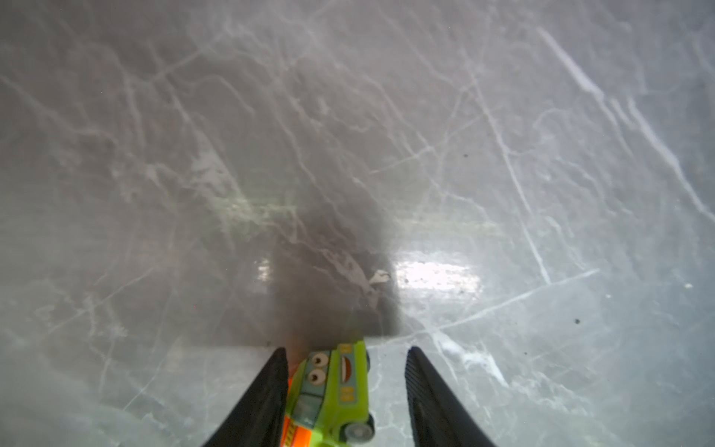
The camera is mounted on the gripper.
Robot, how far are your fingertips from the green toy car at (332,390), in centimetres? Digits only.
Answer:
1.0
